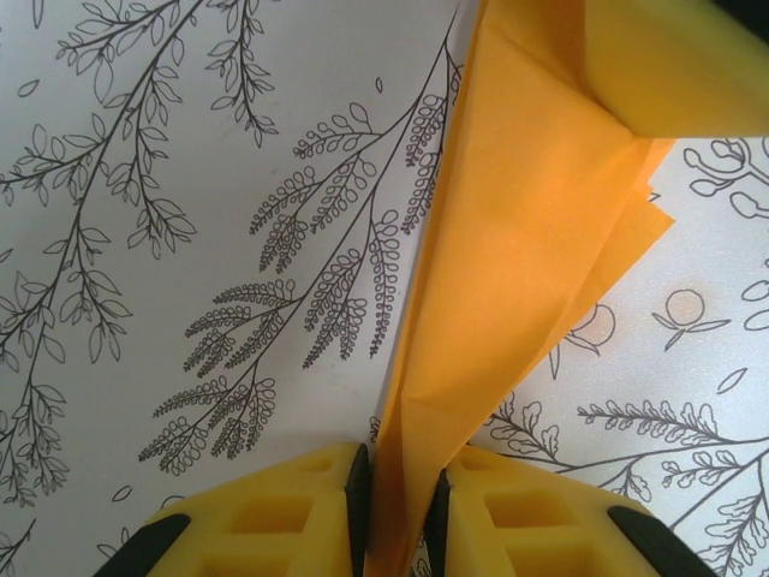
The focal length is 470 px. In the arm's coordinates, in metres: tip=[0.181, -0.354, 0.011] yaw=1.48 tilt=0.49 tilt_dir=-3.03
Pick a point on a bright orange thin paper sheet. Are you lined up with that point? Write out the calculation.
Bright orange thin paper sheet: pixel (543, 216)
Where the gripper would land: (397, 460)
Offset right in the picture ≈ 0.028 m
Offset up in the picture ≈ 0.048 m
Picture right, in the arm's axes = (cos(yaw), sin(yaw)) = (cos(1.48), sin(1.48)) = (0.091, 0.996)
Picture up, in the arm's axes = (-sin(yaw), cos(yaw)) = (-0.996, 0.091)
Move = offset right × picture right + offset up × picture up = 0.028 × (0.091, 0.996) + 0.048 × (-0.996, 0.091) = (-0.045, 0.032) m
Target = tip + move = (0.181, -0.354) + (-0.045, 0.032) = (0.136, -0.322) m
Distance to move = √((-0.045)² + 0.032²) = 0.055 m
Lined up (within 0.02 m)? 0.055 ≥ 0.02, so no
